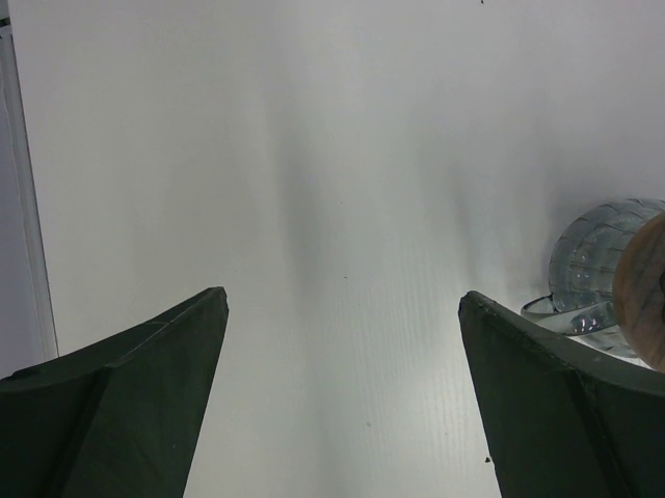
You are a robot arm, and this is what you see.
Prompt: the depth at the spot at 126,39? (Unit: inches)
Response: 14.6

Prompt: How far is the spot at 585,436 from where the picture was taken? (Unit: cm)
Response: 7.1

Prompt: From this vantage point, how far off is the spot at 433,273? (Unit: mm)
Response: 320

